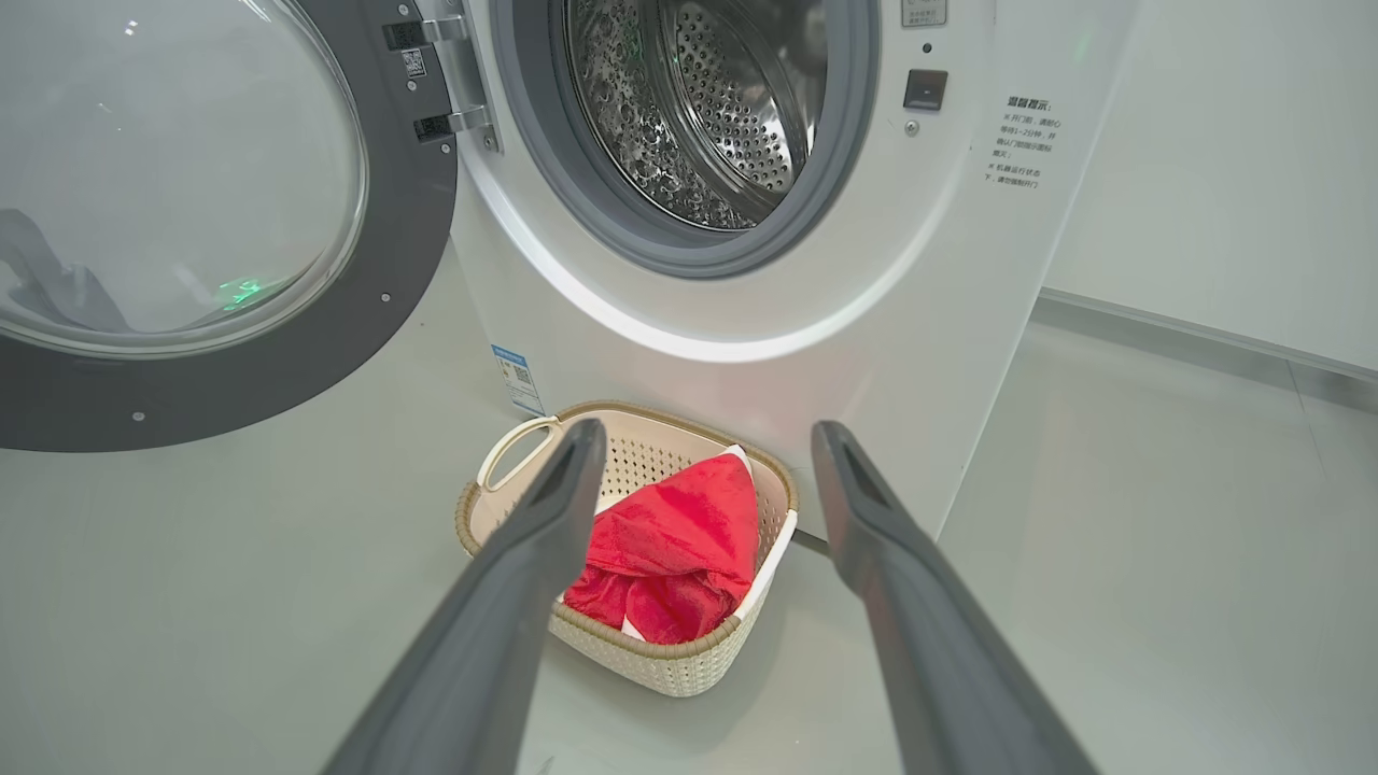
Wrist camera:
From this vantage point, how far off is the basket located at <658, 442>?
[A] 55.0 cm
[B] 25.5 cm
Answer:
A
Which lies at the greater depth: the white washing machine located at <600, 136> or the printed label located at <1030, 125>?
[A] the white washing machine
[B] the printed label
Answer:
A
What would you say the width of the printed label located at <1030, 125> is?
[A] 2.9 cm
[B] 1.7 cm
[C] 1.0 cm
[D] 0.6 cm
Answer:
A
